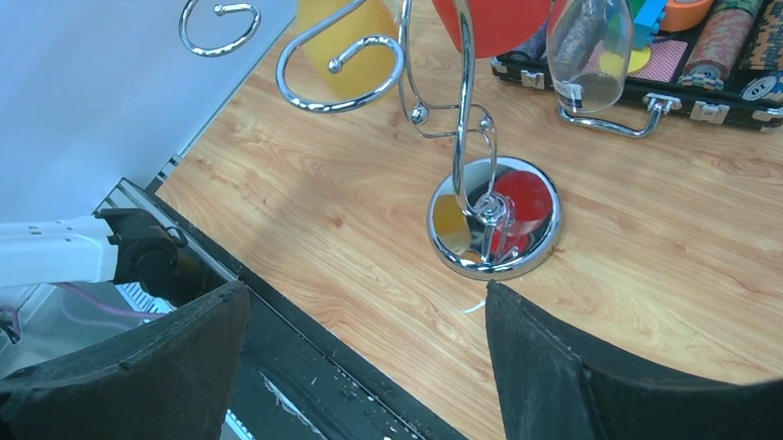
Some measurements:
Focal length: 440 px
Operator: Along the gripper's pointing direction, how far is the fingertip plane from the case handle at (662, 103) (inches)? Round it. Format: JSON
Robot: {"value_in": 12}
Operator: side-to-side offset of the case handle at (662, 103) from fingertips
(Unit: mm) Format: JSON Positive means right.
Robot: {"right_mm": 291}
